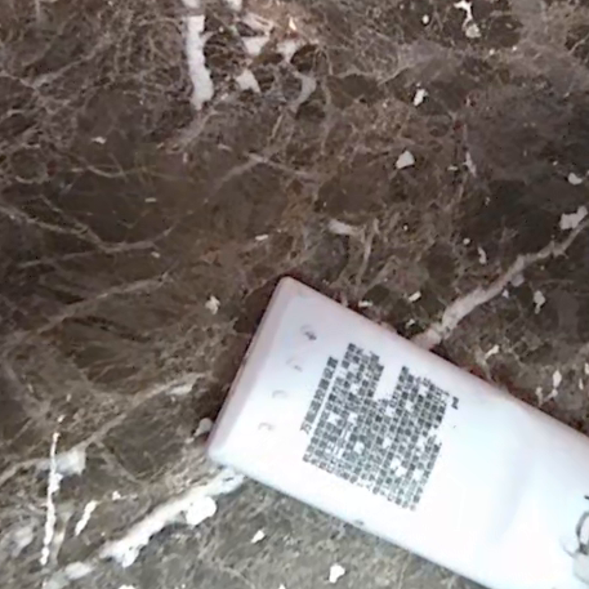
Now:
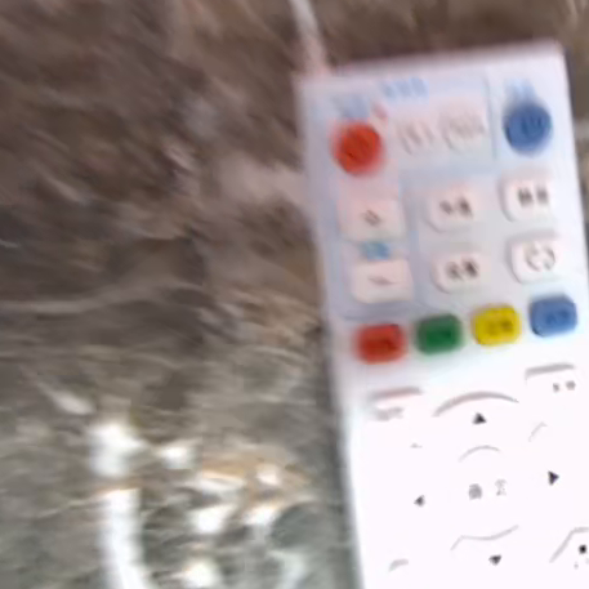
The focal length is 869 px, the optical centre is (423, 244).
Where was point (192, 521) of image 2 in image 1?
[241, 44]
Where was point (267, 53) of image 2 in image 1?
out of view
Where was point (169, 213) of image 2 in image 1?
out of view
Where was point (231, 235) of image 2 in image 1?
out of view
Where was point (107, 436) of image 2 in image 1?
out of view
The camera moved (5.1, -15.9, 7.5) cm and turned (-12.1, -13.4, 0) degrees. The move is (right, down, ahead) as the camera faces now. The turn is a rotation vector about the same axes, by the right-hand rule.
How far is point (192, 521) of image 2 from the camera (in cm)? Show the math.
Same point in image 1: (241, 44)
Lens distortion: small, but non-square pixels can throw off triangulation
Depth by eye: about 17.0 cm
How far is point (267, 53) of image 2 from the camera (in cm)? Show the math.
Same point in image 1: out of view, so can't triangulate
Depth by eye: about 16.7 cm
